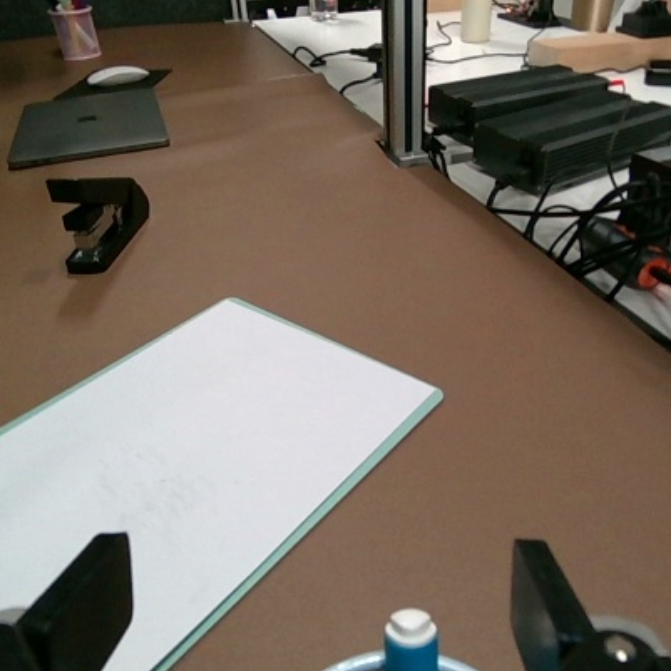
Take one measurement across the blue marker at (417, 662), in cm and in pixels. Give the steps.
True size ≈ 1.6 cm
Edge pixels: (386, 663), (439, 662)
Apparent size = √((439 − 386)² + (663 − 662)²) = 53 px
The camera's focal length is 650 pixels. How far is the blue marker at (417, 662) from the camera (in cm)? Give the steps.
Depth = focal length × true size / apparent size = 650 × 1.6 / 53 = 19.6 cm
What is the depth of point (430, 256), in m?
0.617
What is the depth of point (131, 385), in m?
0.463
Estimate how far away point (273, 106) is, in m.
1.062
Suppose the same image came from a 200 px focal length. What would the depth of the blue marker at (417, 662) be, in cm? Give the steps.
Depth = focal length × true size / apparent size = 200 × 1.6 / 53 = 6.0 cm
